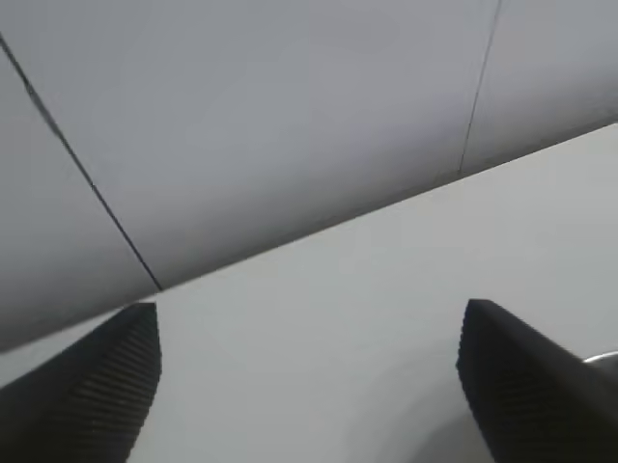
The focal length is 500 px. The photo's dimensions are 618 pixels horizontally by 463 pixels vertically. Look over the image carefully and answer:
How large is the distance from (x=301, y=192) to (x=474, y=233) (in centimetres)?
18.2

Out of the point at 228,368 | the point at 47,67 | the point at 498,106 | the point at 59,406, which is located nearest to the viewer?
the point at 59,406

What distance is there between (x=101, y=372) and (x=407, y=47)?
16.33 inches

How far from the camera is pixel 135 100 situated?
0.376 meters

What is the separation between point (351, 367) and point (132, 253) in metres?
0.243

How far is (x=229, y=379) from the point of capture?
1.371 feet

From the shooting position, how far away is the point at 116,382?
0.324 ft

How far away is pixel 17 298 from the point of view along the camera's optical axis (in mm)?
482

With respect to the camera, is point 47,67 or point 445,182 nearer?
point 47,67

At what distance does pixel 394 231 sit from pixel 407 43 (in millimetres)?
175

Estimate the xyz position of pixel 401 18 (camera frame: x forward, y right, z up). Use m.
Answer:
(0.421, 0.072, 0.168)

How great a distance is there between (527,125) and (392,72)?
0.780 feet

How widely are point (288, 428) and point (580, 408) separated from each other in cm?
34.7

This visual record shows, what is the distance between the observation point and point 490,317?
10.8cm

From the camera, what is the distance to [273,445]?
38.2 centimetres

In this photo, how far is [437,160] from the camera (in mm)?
589

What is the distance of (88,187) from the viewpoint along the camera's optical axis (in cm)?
41.8

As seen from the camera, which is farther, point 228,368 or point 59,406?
point 228,368

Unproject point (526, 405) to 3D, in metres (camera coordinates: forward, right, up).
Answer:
(0.092, 0.039, -0.034)

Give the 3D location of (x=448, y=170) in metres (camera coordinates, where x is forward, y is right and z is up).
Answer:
(0.612, 0.163, 0.059)

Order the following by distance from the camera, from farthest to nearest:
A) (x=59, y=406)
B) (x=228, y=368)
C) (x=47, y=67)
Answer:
(x=228, y=368) → (x=47, y=67) → (x=59, y=406)

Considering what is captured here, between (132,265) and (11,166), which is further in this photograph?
(132,265)

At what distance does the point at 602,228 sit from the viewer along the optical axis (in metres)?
0.471
